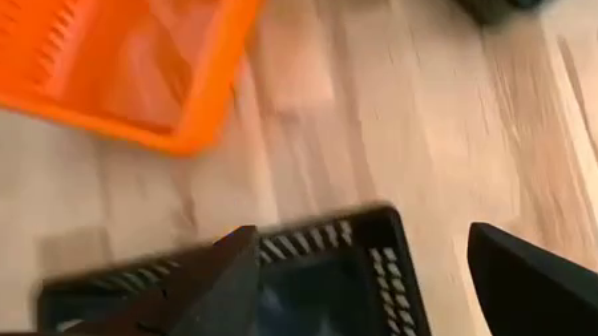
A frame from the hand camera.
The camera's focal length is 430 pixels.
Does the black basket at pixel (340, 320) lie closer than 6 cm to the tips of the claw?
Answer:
no
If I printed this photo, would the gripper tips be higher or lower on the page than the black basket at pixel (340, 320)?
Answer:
higher
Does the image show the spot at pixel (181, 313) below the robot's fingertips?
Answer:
yes
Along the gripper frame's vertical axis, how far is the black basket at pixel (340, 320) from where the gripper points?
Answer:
9.6 cm down
